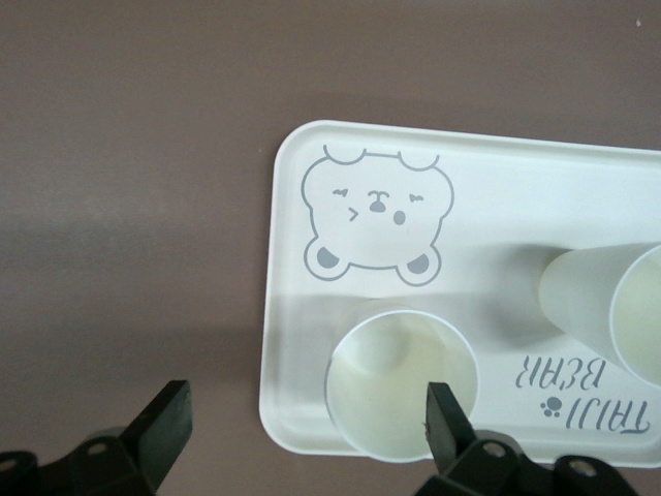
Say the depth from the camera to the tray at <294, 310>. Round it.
27 cm.
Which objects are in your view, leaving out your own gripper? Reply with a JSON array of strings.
["white tray with a bear drawing", "white cup", "white cup", "brown surface"]
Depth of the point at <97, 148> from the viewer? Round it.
26 cm.
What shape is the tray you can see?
It is a rectangle with rounded corners, though its right side runs out of view.
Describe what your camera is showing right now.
Two dark gripper fingers are near a white tray with a grey bear drawing and upside-down lettering, which holds two white cups on a brown surface.
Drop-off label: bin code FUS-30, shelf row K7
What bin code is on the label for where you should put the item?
FUS-30
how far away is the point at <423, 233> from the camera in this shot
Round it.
27 cm.
